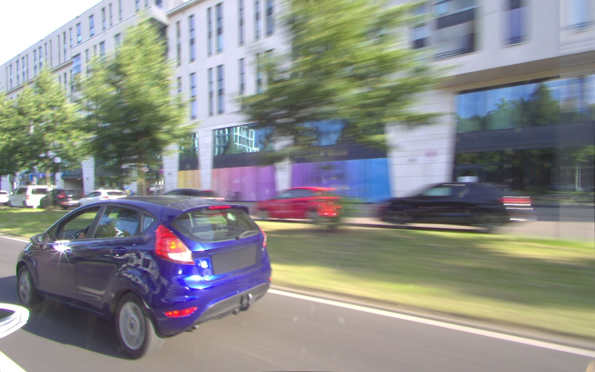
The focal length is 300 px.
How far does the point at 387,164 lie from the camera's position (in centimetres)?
2140

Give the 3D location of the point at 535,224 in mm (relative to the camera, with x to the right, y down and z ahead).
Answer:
(8882, 1186, 11396)

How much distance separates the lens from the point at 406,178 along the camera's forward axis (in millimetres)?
20584

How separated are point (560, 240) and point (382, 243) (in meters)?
4.45

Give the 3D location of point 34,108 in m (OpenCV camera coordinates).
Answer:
(-15.87, -4.80, 18.36)

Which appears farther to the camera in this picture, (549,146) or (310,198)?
(549,146)

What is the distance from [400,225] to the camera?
37.6 feet

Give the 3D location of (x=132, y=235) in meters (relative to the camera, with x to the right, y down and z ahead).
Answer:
(-1.75, 0.45, 3.23)

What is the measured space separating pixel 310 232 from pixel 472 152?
14.4 metres

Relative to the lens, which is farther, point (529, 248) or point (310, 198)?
point (310, 198)

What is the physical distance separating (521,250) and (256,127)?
7.92m

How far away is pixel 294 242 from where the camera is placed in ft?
26.8

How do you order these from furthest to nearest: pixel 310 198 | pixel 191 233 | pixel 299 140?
pixel 310 198 > pixel 299 140 > pixel 191 233

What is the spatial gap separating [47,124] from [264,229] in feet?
74.0

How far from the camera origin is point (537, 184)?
17050mm

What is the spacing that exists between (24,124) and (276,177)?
1676cm

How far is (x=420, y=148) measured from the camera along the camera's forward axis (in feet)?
65.8

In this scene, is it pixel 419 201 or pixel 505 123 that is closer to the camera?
pixel 419 201

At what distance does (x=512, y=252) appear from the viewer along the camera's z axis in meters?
6.55

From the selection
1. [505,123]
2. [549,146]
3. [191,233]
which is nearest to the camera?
[191,233]

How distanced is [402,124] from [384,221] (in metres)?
3.15

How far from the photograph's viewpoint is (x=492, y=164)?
18080mm

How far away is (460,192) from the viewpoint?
34.6 feet
